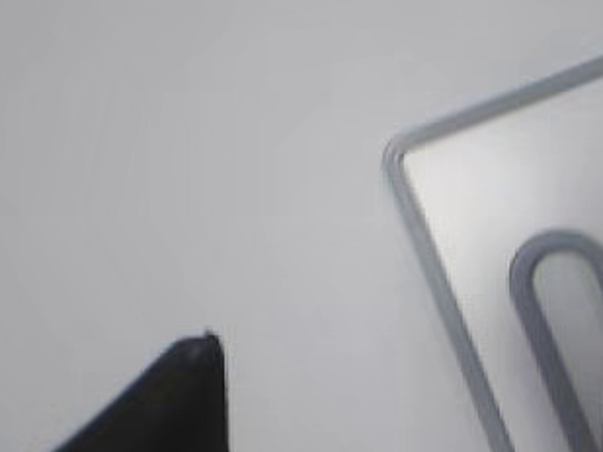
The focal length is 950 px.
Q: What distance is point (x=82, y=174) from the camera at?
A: 41.9 centimetres
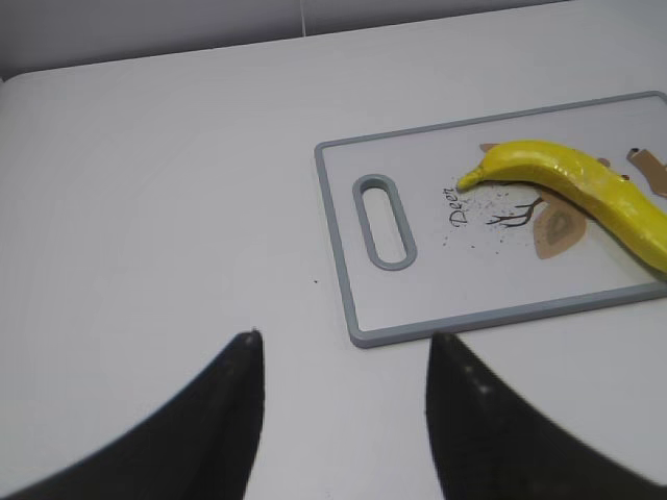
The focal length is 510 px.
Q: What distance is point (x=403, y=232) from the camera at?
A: 43.5 centimetres
